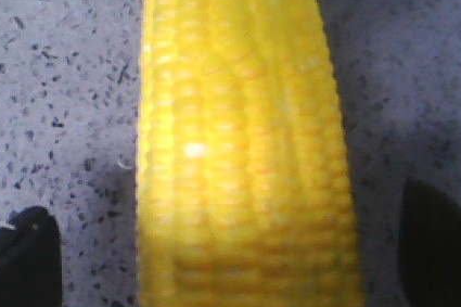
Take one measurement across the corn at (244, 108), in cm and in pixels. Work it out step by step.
Physical span ~ 4.3 cm
Edge pixels: (139, 111), (338, 107)
Apparent span = sqrt((338 - 139)**2 + (111 - 107)**2) = 199 px
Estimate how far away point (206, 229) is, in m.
0.099
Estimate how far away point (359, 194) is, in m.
0.150
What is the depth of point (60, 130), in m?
0.147
